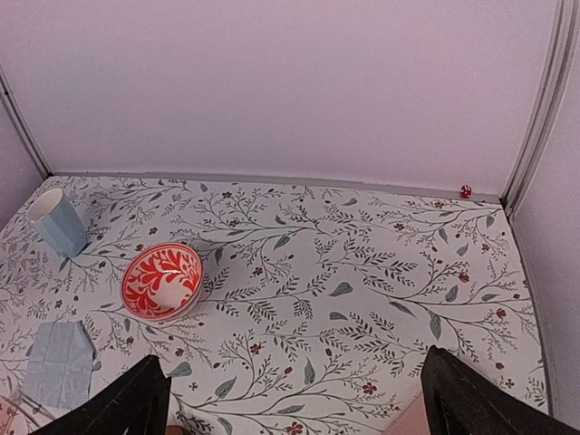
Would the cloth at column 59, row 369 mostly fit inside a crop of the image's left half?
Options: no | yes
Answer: yes
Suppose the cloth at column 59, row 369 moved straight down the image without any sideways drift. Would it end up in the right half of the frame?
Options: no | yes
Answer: no
